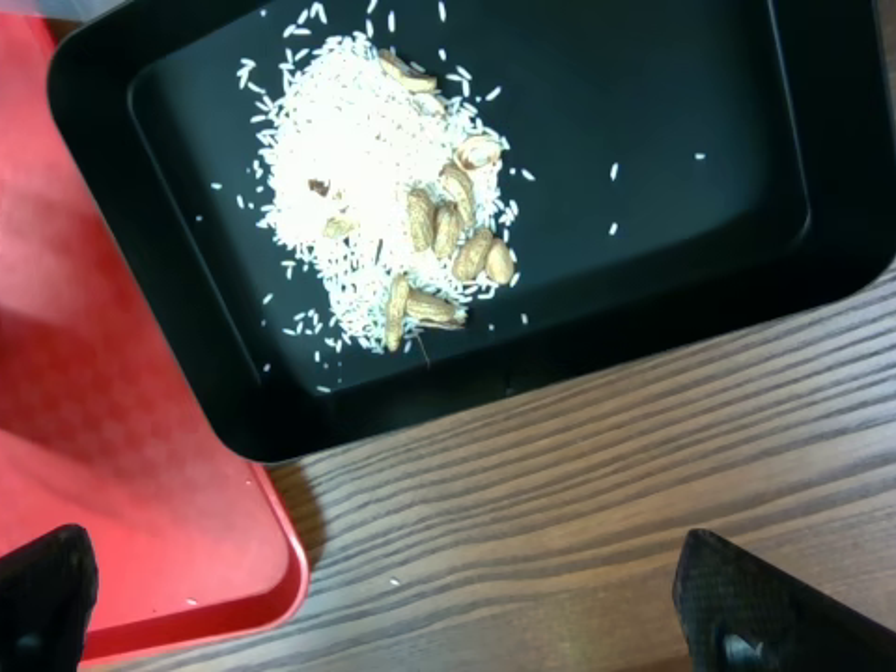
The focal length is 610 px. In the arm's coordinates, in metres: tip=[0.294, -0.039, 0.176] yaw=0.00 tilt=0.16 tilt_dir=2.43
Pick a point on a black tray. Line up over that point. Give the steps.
Black tray: at (648, 83)
Going straight down, the gripper lands at: (438, 283)
Offset right in the image ~ 0.078 m
Offset up in the image ~ 0.082 m
Image right, in the arm's axes = (cos(yaw), sin(yaw)) = (cos(0.00), sin(0.00)) = (1.000, 0.000)
Image up, in the arm's axes = (-sin(yaw), cos(yaw)) = (0.000, 1.000)
Move = offset right * image right + offset up * image up = 0.078 * (1.000, 0.000) + 0.082 * (0.000, 1.000) = (0.078, 0.082) m
Target = tip + move = (0.294, -0.039) + (0.078, 0.082) = (0.372, 0.043) m
Distance to move = sqrt(0.078**2 + 0.082**2) = 0.113 m
Already lined up (within 0.02 m)? 0.113 >= 0.02, so no
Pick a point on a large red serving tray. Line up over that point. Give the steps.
Large red serving tray: at (73, 441)
Going straight down, the gripper lands at: (438, 283)
Offset right in the image ~ -0.197 m
Offset up in the image ~ -0.098 m
Image right, in the arm's axes = (cos(yaw), sin(yaw)) = (cos(0.00), sin(0.00)) = (1.000, 0.000)
Image up, in the arm's axes = (-sin(yaw), cos(yaw)) = (0.000, 1.000)
Move = offset right * image right + offset up * image up = -0.197 * (1.000, 0.000) + (-0.098) * (0.000, 1.000) = (-0.197, -0.098) m
Target = tip + move = (0.294, -0.039) + (-0.197, -0.098) = (0.097, -0.137) m
Distance to move = sqrt((-0.197)**2 + (-0.098)**2) = 0.220 m
Already lined up (within 0.02 m)? 0.220 >= 0.02, so no
